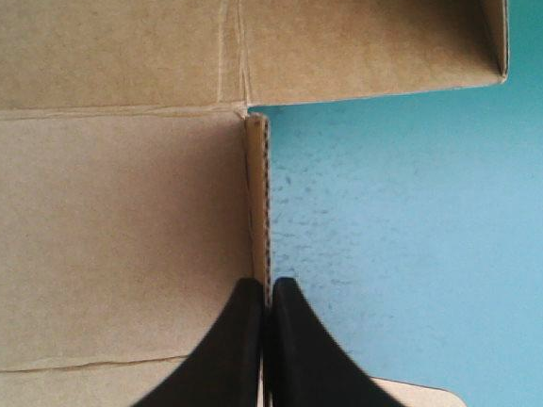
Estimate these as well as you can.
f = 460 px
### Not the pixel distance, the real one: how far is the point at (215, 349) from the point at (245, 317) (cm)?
About 1.3 cm

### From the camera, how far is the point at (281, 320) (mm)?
About 96 mm

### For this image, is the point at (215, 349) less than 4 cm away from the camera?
No

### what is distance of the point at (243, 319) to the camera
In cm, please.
About 9.5 cm

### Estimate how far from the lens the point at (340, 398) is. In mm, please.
About 70 mm

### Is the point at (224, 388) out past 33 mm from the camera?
Yes

